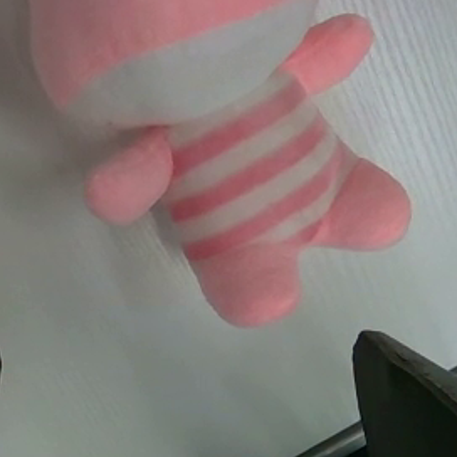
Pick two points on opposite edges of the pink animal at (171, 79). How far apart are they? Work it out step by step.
Real size ≈ 11.5 cm
Endpoints: (75, 117), (337, 16)
Apparent size = √((337 − 75)² + (117 − 16)²) = 281 px
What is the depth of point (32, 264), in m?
0.318
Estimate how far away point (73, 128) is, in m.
0.305
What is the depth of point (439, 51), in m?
0.321
